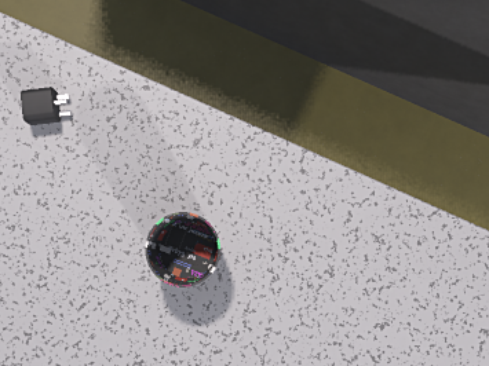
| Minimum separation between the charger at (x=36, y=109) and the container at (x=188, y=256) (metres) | 0.200 |
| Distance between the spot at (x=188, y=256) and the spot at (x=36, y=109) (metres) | 0.279 |
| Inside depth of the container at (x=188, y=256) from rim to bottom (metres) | 0.088 |
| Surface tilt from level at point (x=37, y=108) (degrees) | 2 |
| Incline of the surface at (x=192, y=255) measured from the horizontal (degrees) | 0 |
